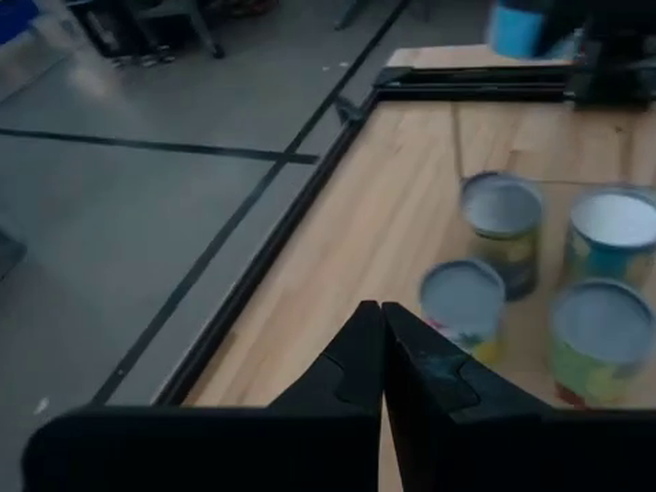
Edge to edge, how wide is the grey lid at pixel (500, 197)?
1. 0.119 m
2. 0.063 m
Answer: 2.
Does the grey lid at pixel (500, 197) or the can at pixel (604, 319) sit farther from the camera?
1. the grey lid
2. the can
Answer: 1.
